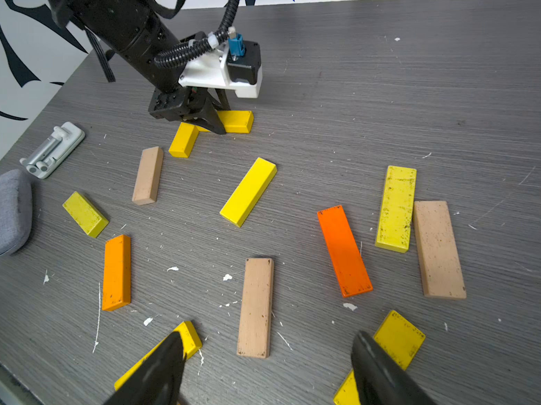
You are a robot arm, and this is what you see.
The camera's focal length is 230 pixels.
Tell me the distance between the camera and the fabric pouch. Report lengths in mm. Number only. 376
How broad is the speckled yellow block, in mm? Number only. 31
Please estimate how far the fabric pouch at (5, 212) lies from the speckled yellow block at (395, 208). Report lengths in mm. Number only. 579
